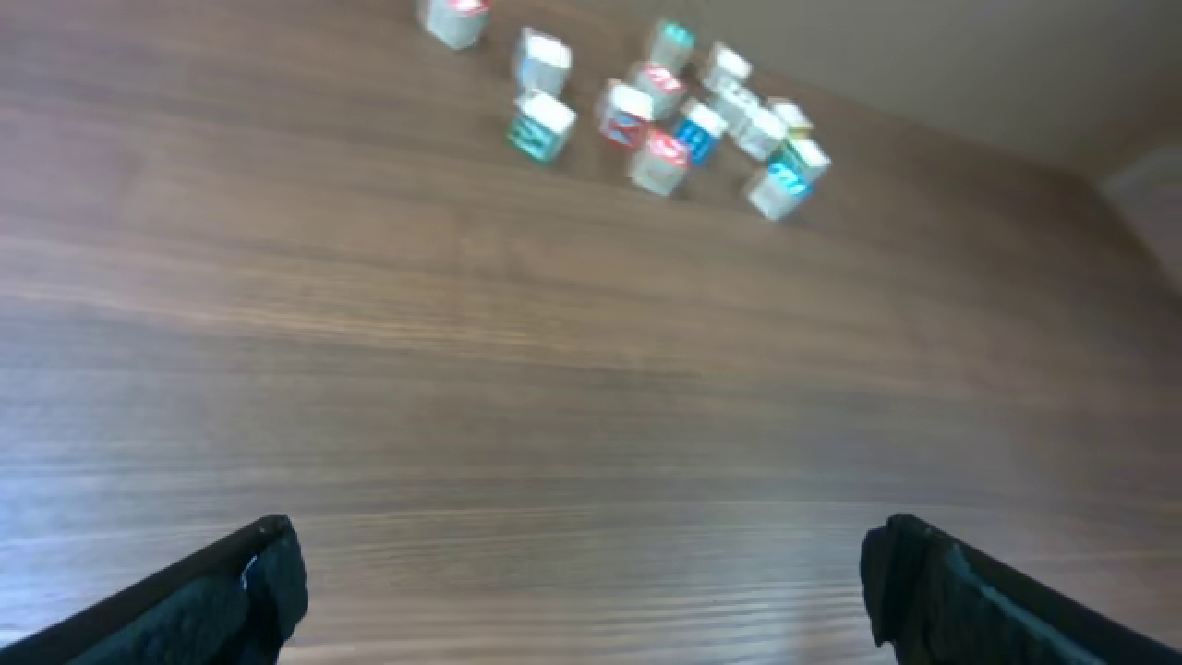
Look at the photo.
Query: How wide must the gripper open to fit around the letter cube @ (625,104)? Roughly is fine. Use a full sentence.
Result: The letter cube @ (625,104) measures 4 centimetres across.
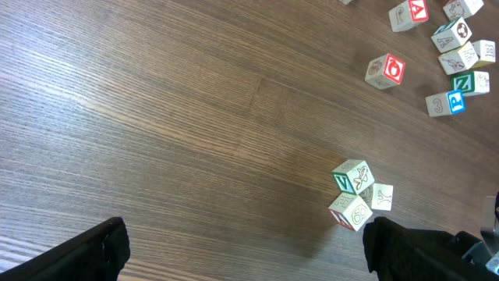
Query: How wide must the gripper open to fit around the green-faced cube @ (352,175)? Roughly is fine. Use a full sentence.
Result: The green-faced cube @ (352,175) measures 4 centimetres across.
